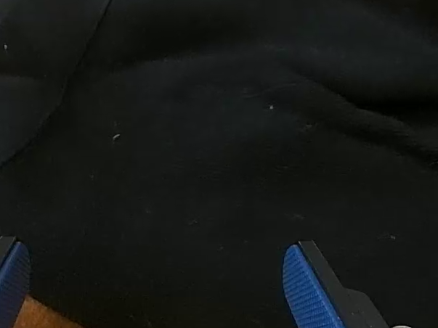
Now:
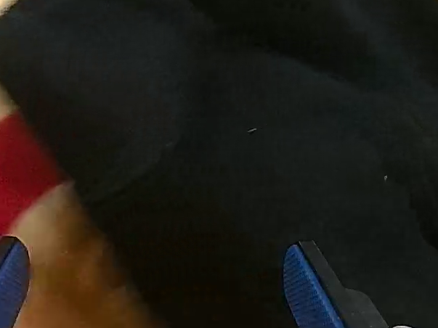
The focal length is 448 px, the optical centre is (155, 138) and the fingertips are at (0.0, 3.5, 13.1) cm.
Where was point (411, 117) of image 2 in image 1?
[290, 40]
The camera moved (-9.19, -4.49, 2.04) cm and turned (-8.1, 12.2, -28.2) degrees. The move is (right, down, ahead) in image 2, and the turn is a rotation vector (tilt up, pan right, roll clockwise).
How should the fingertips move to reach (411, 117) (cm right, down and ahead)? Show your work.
Match in image 1: (290, 40)
Lens distortion: too large to triangulate
Depth by eye ≈ 22.0 cm
Right of the camera ≈ 14.3 cm
Down from the camera ≈ -1.1 cm
From the fingertips = (right, down, depth) - fingertips = (14.3, -1.1, 22.0) - (0.0, 3.5, 13.1) = (14.3, -4.6, 8.9) cm
Would closing now pinch that exact spot? no
